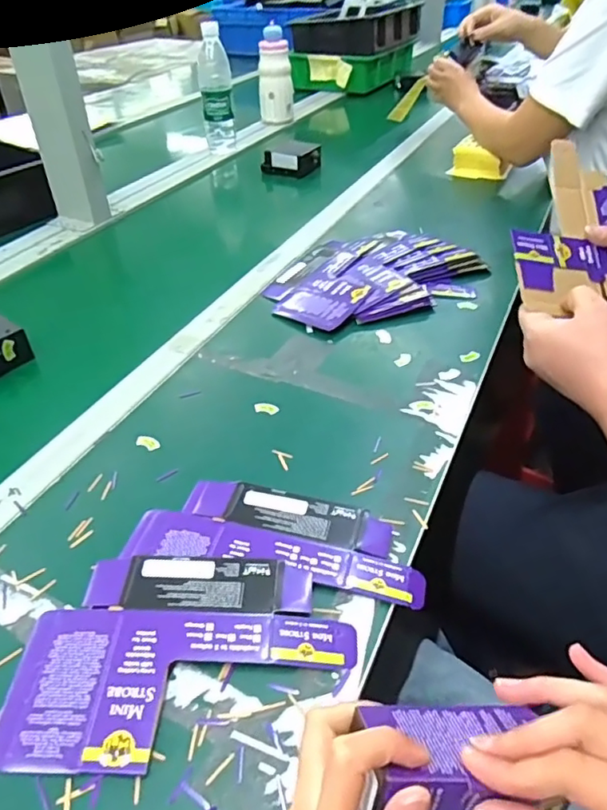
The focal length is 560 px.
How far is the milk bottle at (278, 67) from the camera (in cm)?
128.5
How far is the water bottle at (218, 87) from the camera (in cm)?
111.3
